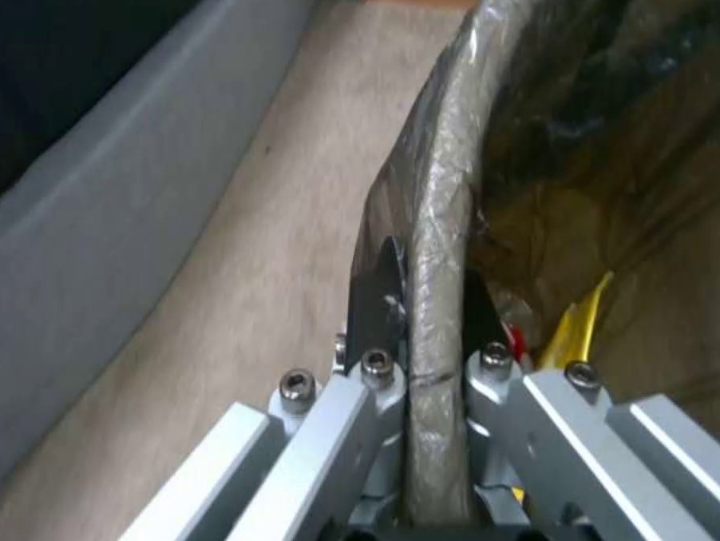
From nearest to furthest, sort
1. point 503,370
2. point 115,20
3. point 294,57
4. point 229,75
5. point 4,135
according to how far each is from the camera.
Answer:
point 503,370, point 4,135, point 115,20, point 229,75, point 294,57

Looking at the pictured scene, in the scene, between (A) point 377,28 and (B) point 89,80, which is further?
(A) point 377,28

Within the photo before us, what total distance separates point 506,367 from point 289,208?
1.691 feet

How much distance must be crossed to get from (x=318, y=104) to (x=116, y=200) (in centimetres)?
38.6

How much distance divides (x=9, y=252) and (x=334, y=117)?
47.7 centimetres

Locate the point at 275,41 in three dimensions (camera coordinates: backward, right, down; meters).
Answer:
(-0.693, -0.149, -0.306)

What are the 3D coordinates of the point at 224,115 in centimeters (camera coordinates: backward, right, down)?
(-57.0, -19.8, -17.0)

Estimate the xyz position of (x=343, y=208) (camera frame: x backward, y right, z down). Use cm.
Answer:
(-57.1, -2.3, -6.7)

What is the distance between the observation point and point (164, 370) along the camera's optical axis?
1.466ft

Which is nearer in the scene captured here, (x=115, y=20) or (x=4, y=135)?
(x=4, y=135)

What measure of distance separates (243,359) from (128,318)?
0.15 meters

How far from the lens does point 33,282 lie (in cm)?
35.4

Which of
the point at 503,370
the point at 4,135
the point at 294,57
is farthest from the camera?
the point at 294,57

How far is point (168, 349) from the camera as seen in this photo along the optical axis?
1.513 ft

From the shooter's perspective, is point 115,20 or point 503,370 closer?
point 503,370

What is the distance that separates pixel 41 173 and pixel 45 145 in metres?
0.02

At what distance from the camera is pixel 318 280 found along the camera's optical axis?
1.659ft

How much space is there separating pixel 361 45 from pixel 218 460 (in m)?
0.82

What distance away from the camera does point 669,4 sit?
0.14m

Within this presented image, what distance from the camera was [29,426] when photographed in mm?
392

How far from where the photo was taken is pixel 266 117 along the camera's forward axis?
0.69 meters

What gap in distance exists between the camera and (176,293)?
1.668 feet

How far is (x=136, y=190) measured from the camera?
1.431 ft
